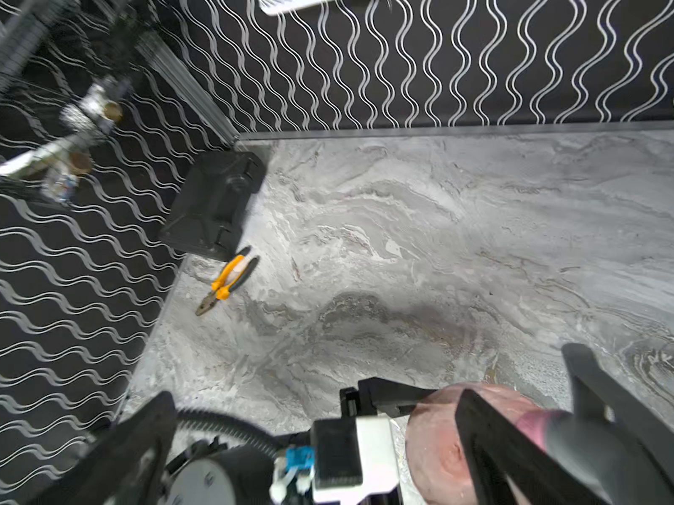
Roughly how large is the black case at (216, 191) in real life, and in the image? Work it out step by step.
Real size ≈ 23.4 cm
Endpoints: (193, 253), (232, 151)
Size in the image = √((232 − 193)² + (253 − 151)²) = 109 px
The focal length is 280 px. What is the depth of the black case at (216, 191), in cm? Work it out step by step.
Depth = focal length × real size ÷ size in the image = 280 × 23.4 ÷ 109 = 60.1 cm
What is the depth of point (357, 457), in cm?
15.9
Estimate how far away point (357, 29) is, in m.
0.460
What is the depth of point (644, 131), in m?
0.409
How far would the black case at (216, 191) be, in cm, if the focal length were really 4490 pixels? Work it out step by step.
Depth = focal length × real size ÷ size in the image = 4490 × 23.4 ÷ 109 = 963.9 cm
